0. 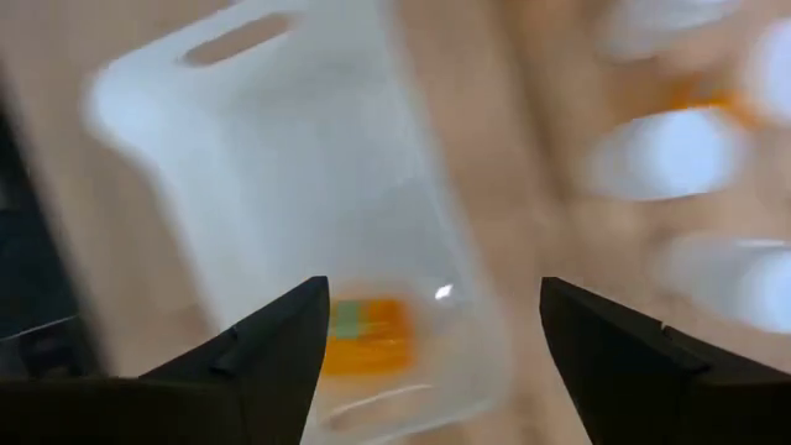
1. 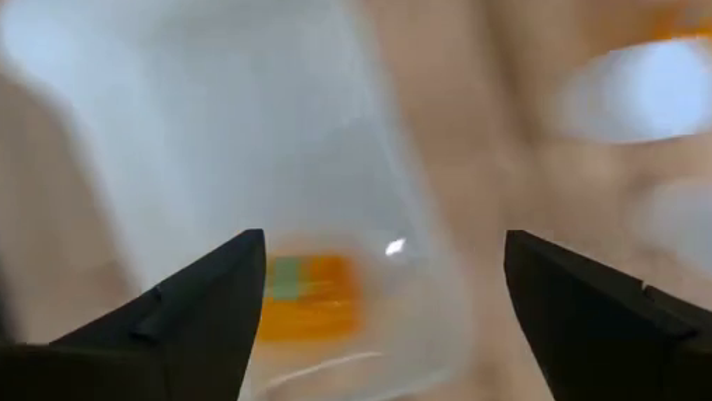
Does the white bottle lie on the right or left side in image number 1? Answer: Right
